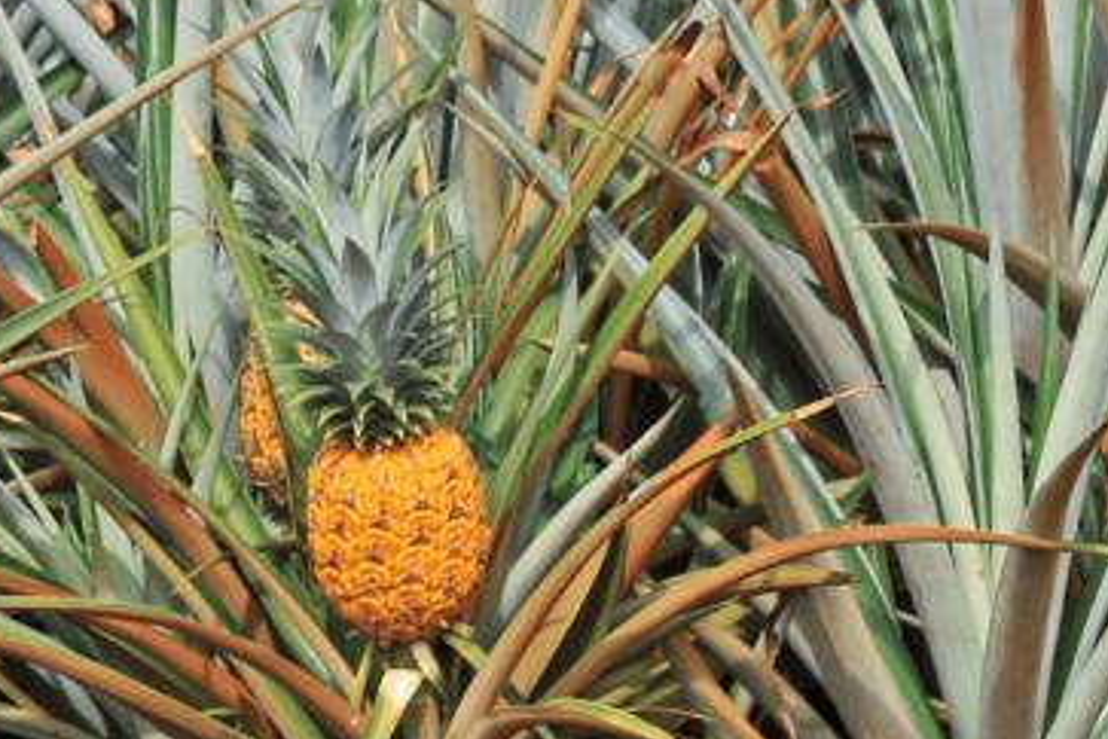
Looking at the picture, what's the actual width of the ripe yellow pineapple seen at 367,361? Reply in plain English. Roughly 0.11 meters.
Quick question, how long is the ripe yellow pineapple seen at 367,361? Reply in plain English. close to 0.28 meters
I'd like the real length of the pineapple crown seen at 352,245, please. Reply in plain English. I'd guess 0.20 meters.
